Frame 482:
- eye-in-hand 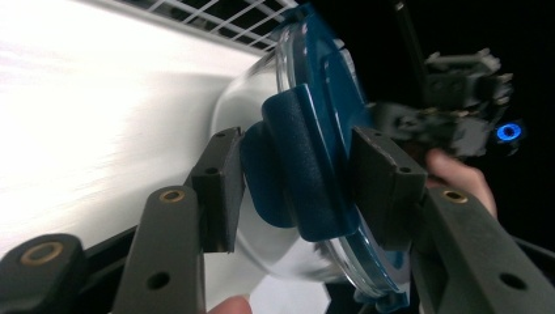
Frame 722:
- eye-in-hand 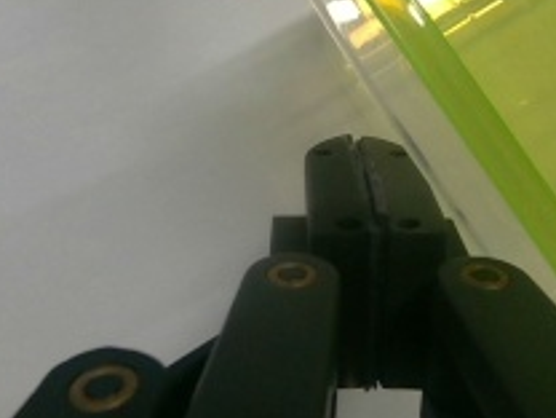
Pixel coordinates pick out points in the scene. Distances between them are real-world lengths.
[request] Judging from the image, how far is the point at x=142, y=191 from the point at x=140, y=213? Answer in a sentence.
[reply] Taking depth into account, the point at x=142, y=191 and the point at x=140, y=213 are 4 millimeters apart.
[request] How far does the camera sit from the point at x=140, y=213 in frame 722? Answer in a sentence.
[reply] By my estimate, the point at x=140, y=213 in frame 722 is 116 millimeters from the camera.
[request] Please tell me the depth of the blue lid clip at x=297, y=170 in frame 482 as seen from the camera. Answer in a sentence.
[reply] The distance between the camera and the blue lid clip at x=297, y=170 in frame 482 comes out to 101 millimeters.
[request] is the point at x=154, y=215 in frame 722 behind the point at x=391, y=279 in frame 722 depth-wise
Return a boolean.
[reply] true
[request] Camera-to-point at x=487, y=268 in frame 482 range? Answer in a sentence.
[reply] The range from the camera to the point at x=487, y=268 in frame 482 is 49 millimeters.
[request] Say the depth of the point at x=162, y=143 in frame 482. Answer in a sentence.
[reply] The distance from the camera to the point at x=162, y=143 in frame 482 is 365 millimeters.
